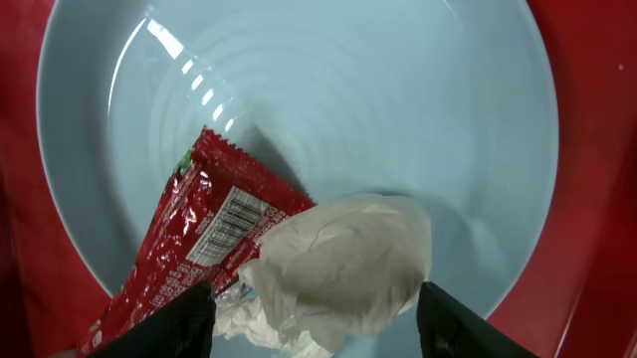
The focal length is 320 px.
(1) To place the plate at x=383, y=95 at the red wrapper, which direction across the image would it travel, left or right?
Solution: left
(2) If the robot picked up the red wrapper and carried it over to the plate at x=383, y=95, would it move up or down in the image?
Solution: up
